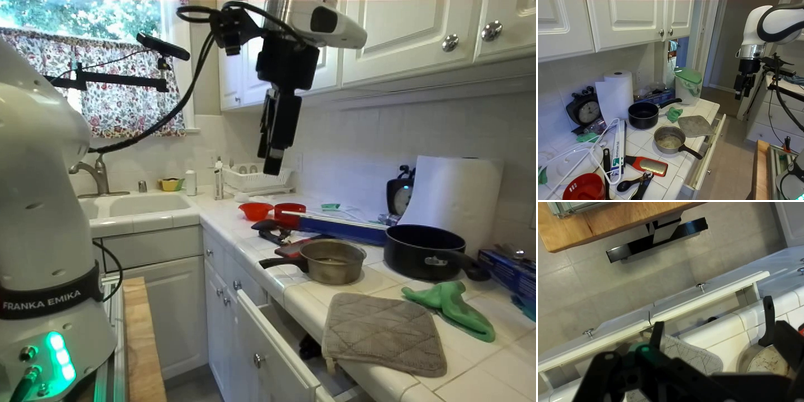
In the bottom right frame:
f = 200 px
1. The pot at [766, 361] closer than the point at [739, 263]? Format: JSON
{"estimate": true}
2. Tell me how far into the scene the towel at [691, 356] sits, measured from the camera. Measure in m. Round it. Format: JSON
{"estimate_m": 0.47}
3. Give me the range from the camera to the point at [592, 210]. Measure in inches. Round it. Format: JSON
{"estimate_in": 17}
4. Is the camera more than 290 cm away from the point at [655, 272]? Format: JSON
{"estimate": false}
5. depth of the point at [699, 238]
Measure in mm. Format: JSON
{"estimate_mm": 1350}
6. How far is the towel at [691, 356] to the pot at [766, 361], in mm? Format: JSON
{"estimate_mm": 200}
